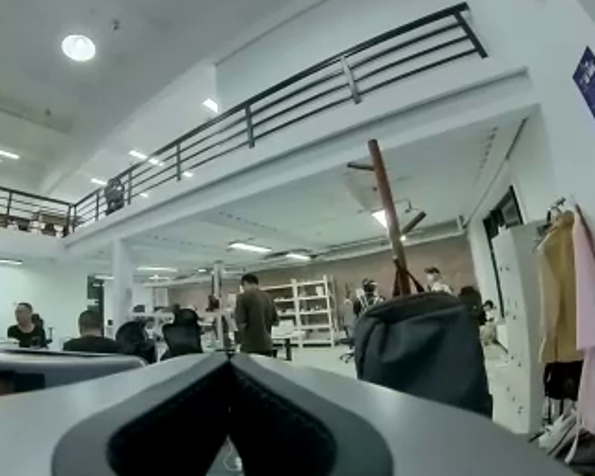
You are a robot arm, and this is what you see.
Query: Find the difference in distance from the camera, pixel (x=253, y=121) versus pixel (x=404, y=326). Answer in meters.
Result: 2.70
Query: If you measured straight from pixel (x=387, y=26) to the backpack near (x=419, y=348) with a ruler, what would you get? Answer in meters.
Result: 3.46
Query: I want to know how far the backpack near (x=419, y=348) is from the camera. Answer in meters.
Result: 0.62
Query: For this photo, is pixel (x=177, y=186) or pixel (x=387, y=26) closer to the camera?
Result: pixel (x=387, y=26)
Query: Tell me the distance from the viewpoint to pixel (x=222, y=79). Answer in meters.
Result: 3.86
